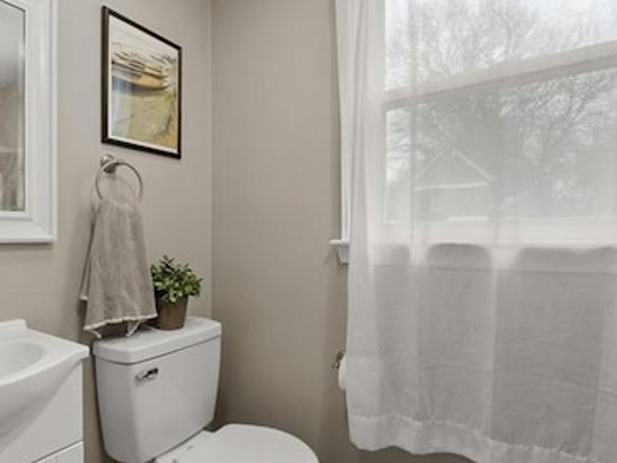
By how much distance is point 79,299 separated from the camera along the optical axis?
1224 millimetres

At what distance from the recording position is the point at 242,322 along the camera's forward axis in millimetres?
1665

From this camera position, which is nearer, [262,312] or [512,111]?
[512,111]

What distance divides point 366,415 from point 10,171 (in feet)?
4.09

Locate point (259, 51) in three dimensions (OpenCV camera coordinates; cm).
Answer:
(-21, -72, 163)

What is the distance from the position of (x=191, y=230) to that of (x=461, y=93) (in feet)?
3.60

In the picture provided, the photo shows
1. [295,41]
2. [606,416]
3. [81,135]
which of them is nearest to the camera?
[606,416]

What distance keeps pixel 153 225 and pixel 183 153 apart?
1.11ft

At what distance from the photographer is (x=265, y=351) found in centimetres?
161

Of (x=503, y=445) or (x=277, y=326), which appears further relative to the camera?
(x=277, y=326)

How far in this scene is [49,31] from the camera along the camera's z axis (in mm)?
1125

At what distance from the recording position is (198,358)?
4.50ft

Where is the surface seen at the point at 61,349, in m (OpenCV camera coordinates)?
(-0.57, 0.27, 0.87)

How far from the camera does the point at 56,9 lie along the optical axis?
3.76 ft

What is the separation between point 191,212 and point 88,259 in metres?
0.52

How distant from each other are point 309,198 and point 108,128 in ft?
2.43

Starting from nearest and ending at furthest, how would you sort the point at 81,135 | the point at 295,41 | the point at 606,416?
the point at 606,416, the point at 81,135, the point at 295,41

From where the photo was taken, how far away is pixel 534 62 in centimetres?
110

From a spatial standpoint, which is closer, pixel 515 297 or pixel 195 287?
pixel 515 297

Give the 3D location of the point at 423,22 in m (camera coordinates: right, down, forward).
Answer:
(0.31, -0.59, 1.22)

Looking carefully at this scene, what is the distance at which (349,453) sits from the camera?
57.0 inches

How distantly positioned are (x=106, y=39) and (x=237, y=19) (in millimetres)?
591

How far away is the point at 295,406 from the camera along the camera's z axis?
154 cm
